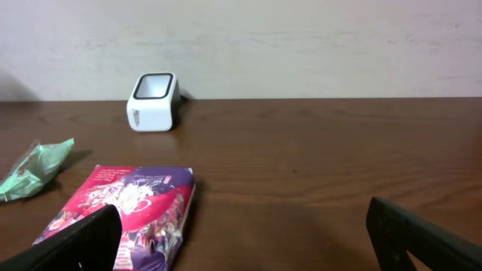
- which side of the image does the purple liner pack need to move toward to line up with the gripper?
= right
- Say the gripper slides left. Does it end up farther from the white barcode scanner?
= No
- With the camera as the reference point, is the white barcode scanner closer or farther than the purple liner pack?
= farther
